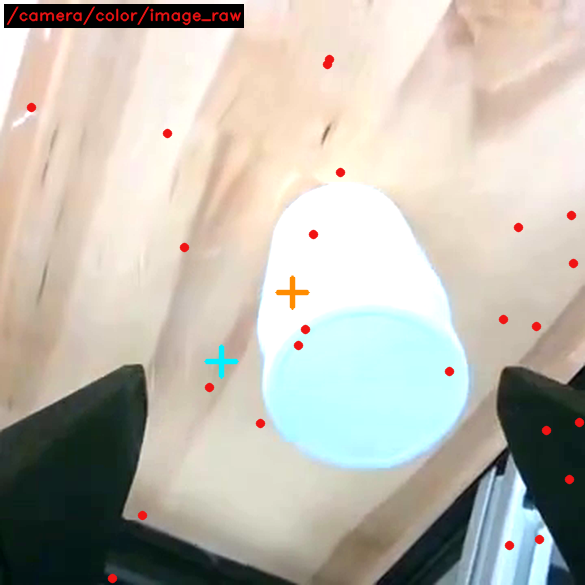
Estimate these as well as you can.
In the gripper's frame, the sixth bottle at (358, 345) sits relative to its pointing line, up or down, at 1.8 centimetres up.
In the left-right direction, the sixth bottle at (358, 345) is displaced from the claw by 0.3 centimetres right.
